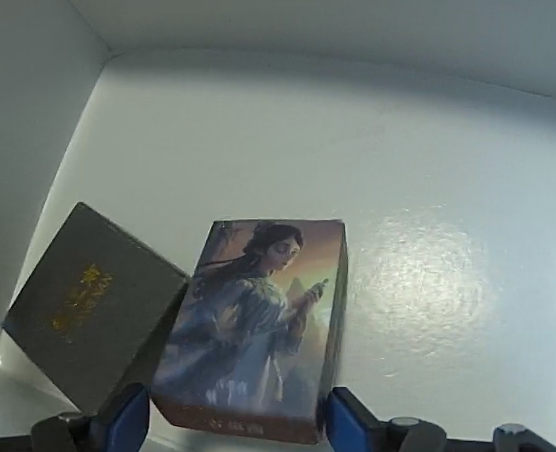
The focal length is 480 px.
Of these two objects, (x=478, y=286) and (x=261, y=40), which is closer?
(x=478, y=286)

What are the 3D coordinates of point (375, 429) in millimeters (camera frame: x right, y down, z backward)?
(21, 43, -98)

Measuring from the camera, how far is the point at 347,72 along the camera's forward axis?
0.782ft

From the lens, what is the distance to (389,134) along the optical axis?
0.226m

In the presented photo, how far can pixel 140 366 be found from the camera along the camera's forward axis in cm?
18.9

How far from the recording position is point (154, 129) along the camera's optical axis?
0.848 feet

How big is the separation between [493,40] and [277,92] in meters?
0.111

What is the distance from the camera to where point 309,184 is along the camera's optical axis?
0.227 m

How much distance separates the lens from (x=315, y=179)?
0.228 meters

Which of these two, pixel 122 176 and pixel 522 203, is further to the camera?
pixel 122 176

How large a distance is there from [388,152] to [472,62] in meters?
0.059

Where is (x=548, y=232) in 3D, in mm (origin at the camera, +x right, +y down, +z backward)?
(118, 0, -194)

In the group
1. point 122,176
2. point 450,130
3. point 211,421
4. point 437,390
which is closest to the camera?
point 211,421

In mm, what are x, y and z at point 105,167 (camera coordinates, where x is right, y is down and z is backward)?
(-94, -34, -259)

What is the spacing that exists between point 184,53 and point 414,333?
0.191m

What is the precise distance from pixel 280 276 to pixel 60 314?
0.110 meters

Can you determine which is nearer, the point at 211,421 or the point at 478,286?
the point at 211,421

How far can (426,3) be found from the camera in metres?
0.183

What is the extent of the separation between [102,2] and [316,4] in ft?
0.375

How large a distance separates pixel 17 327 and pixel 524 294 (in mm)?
227

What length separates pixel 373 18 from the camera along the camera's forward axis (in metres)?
0.203

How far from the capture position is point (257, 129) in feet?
0.798

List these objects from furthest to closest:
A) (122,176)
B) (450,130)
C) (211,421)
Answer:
(122,176)
(450,130)
(211,421)
